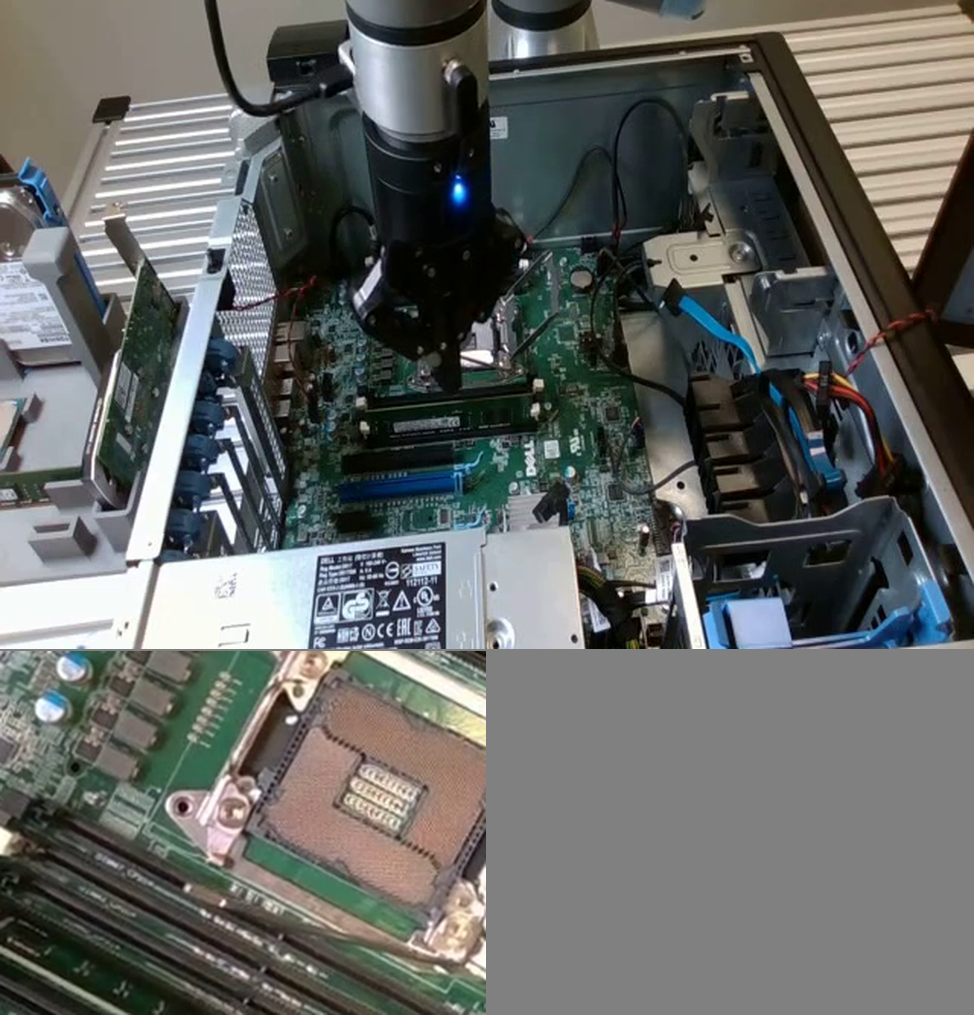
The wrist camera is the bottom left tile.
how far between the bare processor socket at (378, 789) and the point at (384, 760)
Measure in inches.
0.3 in
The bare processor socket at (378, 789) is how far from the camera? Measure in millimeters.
211 mm
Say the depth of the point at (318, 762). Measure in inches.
8.2 in
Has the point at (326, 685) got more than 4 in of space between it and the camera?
yes
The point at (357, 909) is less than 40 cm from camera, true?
yes
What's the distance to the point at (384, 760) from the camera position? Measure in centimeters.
20.9 cm
